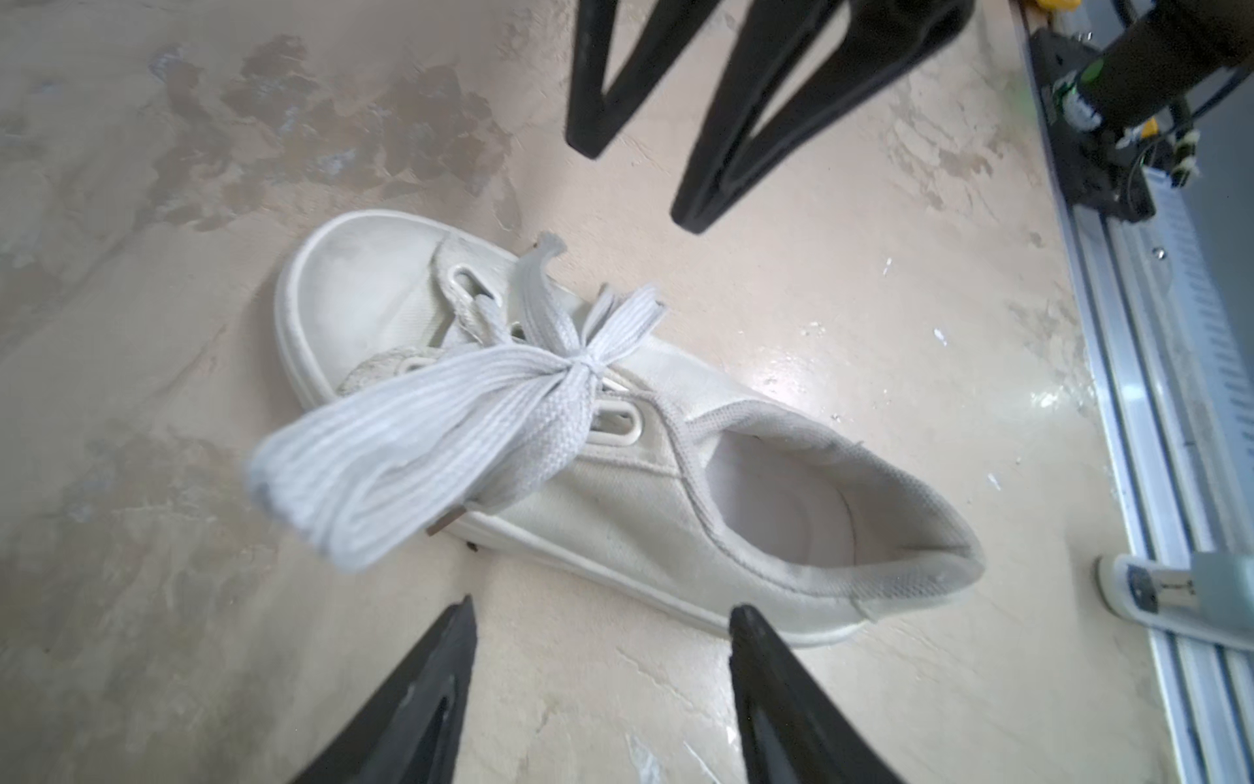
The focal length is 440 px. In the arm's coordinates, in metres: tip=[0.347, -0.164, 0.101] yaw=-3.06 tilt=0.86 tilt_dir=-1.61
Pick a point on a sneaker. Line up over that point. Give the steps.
Sneaker: at (507, 417)
Spot straight below the gripper: (568, 602)
Error right in the picture ≈ -0.022 m
Error up in the picture ≈ 0.043 m
Picture right, in the arm's axes = (cos(yaw), sin(yaw)) = (cos(-3.06), sin(-3.06)) = (-0.997, -0.082)
Picture up, in the arm's axes = (-sin(yaw), cos(yaw)) = (0.082, -0.997)
Move = error right × picture right + error up × picture up = -0.022 × (-0.997, -0.082) + 0.043 × (0.082, -0.997) = (0.025, -0.041) m
New position = tip + move = (0.347, -0.164) + (0.025, -0.041) = (0.372, -0.205) m
Length of the move = √(0.025² + (-0.041)²) = 0.048 m
Lined up already (within 0.02 m)? 0.048 ≥ 0.02, so no
